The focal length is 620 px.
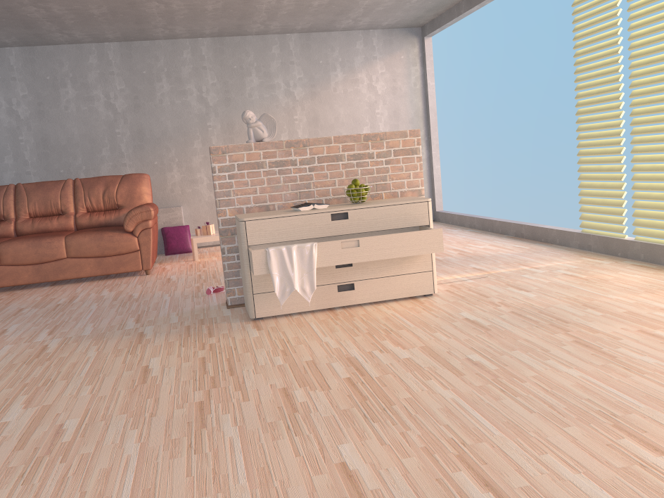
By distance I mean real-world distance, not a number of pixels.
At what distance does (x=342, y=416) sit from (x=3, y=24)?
5645 mm

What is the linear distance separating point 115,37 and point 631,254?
18.7 feet

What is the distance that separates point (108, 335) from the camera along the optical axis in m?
3.67

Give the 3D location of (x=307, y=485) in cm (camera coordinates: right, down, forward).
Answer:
(-7, 66, 174)

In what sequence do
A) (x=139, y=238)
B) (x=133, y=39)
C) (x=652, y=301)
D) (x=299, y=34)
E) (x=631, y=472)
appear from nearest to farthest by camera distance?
1. (x=631, y=472)
2. (x=652, y=301)
3. (x=139, y=238)
4. (x=133, y=39)
5. (x=299, y=34)

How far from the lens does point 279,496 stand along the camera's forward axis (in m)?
1.70

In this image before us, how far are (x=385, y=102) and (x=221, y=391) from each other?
19.6ft

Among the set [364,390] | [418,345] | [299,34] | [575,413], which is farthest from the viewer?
[299,34]

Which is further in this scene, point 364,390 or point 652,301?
point 652,301

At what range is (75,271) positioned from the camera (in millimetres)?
5676

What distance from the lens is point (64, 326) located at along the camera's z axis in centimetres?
402

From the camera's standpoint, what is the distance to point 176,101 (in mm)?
7356

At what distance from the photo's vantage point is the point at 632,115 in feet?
14.3

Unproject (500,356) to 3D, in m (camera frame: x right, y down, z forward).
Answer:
(0.72, 0.46, 2.68)

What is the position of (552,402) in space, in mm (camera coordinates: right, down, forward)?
(760, 529, 2151)

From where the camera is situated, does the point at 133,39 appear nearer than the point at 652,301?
No

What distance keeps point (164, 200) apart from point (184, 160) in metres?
0.54

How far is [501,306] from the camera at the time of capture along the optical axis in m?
3.51

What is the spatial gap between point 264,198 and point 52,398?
1.87 meters

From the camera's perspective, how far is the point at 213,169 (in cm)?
397

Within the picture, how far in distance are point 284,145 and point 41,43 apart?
433cm

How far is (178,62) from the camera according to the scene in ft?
24.0

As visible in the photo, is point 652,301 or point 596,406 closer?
point 596,406
